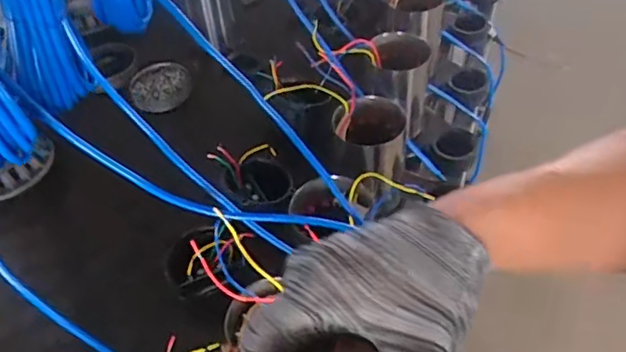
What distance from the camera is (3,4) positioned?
457 millimetres

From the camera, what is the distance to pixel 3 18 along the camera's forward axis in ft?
1.515

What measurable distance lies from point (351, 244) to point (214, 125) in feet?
2.486

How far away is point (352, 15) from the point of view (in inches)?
44.43

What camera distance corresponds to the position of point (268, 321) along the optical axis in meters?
0.282

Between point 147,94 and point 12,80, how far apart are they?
0.537 metres

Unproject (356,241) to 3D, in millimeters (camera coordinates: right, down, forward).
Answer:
(23, 34, 300)

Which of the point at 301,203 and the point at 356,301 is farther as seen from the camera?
the point at 301,203

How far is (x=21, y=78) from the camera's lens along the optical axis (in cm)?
49.4

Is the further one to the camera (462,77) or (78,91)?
(462,77)

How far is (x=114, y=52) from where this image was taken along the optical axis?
107.0cm

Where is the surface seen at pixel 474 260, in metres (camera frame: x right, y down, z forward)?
(0.084, 0.044, 0.301)

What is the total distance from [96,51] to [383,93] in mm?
550

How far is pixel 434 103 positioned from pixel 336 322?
2.546ft

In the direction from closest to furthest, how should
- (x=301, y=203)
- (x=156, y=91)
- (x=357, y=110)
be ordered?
1. (x=301, y=203)
2. (x=357, y=110)
3. (x=156, y=91)

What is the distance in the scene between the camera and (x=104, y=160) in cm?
53.9

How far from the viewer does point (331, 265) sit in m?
0.285

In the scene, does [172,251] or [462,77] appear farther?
[462,77]

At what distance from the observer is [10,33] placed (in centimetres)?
47.0

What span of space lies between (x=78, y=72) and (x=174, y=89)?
0.504m

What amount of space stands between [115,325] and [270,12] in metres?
0.817

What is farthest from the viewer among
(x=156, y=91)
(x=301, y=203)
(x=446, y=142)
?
(x=156, y=91)

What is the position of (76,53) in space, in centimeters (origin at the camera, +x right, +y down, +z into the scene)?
(-20.9, -10.8, 51.0)
